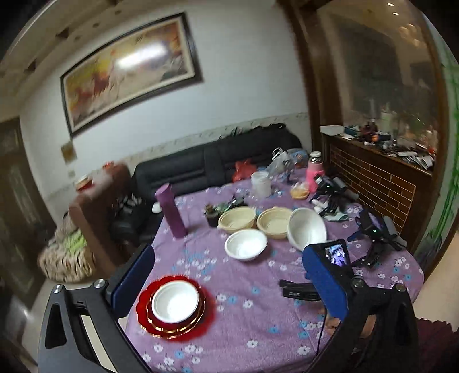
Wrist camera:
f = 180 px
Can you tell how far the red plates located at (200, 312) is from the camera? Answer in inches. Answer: 13.7 in.
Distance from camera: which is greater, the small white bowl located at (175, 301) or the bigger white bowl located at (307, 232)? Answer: The bigger white bowl.
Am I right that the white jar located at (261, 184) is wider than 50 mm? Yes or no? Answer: Yes.
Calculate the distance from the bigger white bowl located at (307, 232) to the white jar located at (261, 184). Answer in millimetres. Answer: 328 mm.
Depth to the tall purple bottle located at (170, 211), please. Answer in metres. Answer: 0.636 m.
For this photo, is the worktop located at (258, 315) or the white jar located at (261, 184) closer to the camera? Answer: The worktop.
